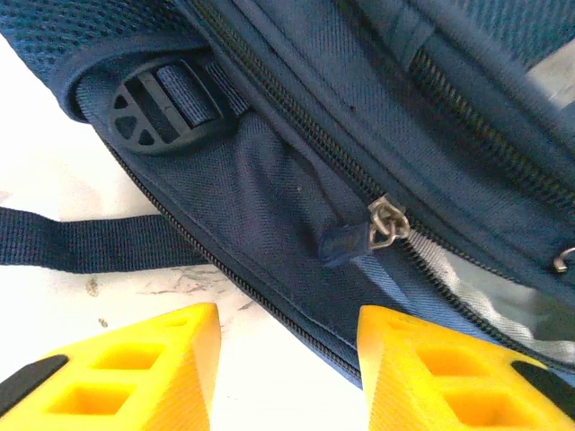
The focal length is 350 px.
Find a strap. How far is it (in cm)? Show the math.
Pixel: (81, 241)
Edge pixels: (102, 272), (104, 220)
Apparent size = √((104 − 102)² + (272 − 220)²) = 52 px
True size ≈ 2.2 cm
Distance from the camera = focal length × true size / apparent size = 350 × 2.2 / 52 = 14.8 cm
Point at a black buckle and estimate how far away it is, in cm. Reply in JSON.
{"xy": [153, 108], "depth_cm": 11.7}
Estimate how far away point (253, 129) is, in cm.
12.5
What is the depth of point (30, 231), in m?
0.13
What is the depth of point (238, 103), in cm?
12.4
